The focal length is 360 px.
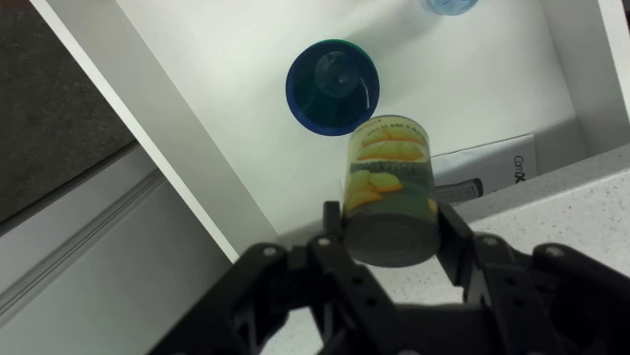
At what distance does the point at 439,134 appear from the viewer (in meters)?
0.392

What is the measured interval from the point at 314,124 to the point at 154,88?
0.189 meters

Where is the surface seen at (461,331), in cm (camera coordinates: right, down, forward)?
(3.5, 3.7, 8.7)

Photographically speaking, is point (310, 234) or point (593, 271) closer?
point (593, 271)

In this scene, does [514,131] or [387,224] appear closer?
[387,224]

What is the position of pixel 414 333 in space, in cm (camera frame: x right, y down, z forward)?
(2.1, 3.4, 7.8)

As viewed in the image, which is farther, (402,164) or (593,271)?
(402,164)

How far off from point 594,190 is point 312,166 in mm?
274

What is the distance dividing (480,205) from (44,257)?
0.384 meters

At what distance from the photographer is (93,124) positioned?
135.9cm

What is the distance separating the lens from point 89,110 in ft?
4.383

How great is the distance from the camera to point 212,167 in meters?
0.419

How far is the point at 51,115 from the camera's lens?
136.8cm

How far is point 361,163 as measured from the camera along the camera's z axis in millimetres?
167

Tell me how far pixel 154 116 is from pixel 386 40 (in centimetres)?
24.6

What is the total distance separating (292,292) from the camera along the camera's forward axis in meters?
0.118

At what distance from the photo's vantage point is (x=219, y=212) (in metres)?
0.397

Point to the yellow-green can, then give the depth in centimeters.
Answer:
(388,182), 15.2 centimeters
